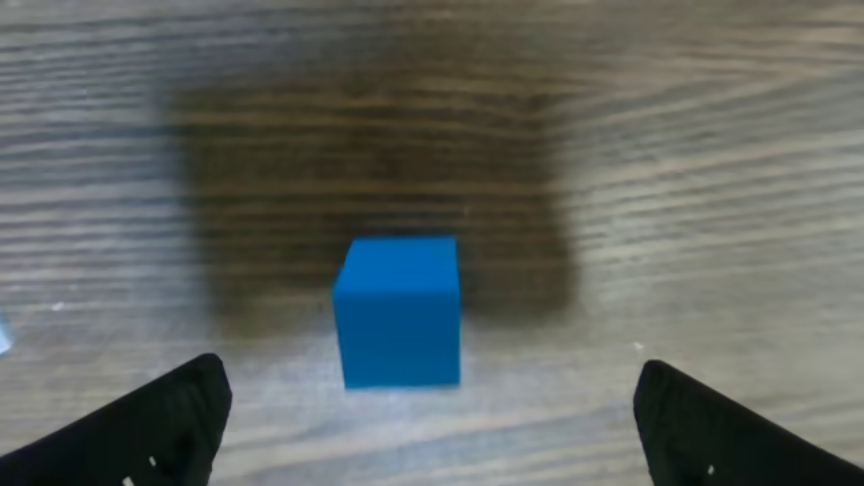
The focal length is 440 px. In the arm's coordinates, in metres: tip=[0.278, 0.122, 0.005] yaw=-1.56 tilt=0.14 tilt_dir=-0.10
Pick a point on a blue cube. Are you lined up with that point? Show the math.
Blue cube: at (397, 299)
Spot straight below the gripper: (431, 383)
Offset right in the image ≈ -0.008 m
Offset up in the image ≈ 0.023 m
Image right, in the arm's axes = (cos(yaw), sin(yaw)) = (cos(-1.56), sin(-1.56)) = (0.011, -1.000)
Image up, in the arm's axes = (-sin(yaw), cos(yaw)) = (1.000, 0.011)
Move = offset right × image right + offset up × image up = -0.008 × (0.011, -1.000) + 0.023 × (1.000, 0.011) = (0.023, 0.008) m
Goal = tip + move = (0.278, 0.122) + (0.023, 0.008) = (0.301, 0.130) m
Distance to move = √(0.023² + 0.008²) = 0.024 m
Lined up (within 0.02 m)? 0.024 ≥ 0.02, so no
